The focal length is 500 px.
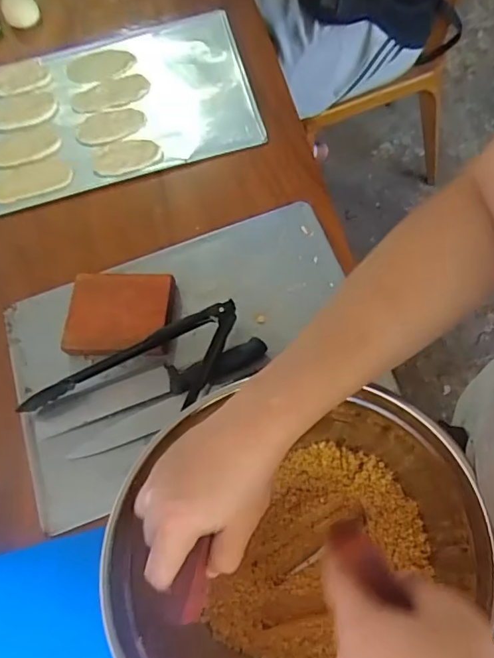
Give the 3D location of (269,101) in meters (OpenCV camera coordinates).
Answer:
(0.042, -0.345, 0.851)

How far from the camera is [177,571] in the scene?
1.054ft

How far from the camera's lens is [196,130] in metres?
0.92

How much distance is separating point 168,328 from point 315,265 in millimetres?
215

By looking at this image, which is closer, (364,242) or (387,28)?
(387,28)

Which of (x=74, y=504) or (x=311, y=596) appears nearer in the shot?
(x=311, y=596)

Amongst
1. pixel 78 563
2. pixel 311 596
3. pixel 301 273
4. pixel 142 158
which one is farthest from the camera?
pixel 142 158

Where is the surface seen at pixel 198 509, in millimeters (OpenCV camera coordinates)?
(-31, 118, 310)

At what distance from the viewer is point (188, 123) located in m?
0.91

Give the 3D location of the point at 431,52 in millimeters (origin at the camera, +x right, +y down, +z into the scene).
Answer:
(468, -670, 1320)

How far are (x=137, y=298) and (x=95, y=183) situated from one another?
25.2 centimetres

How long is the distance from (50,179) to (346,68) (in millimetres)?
770

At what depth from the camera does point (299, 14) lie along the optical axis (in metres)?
1.26

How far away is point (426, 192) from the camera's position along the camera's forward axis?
174.5 centimetres

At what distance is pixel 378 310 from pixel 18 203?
0.70 meters

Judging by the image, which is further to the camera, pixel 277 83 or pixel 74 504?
pixel 277 83

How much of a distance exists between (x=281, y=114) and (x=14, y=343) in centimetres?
53.2

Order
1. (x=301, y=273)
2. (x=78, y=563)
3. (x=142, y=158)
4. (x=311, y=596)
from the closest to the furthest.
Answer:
(x=311, y=596), (x=78, y=563), (x=301, y=273), (x=142, y=158)

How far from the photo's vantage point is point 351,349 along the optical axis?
0.32 metres

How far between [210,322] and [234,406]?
325 millimetres

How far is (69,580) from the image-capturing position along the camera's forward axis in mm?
555

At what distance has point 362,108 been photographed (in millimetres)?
1384

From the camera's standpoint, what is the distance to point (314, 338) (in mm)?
317
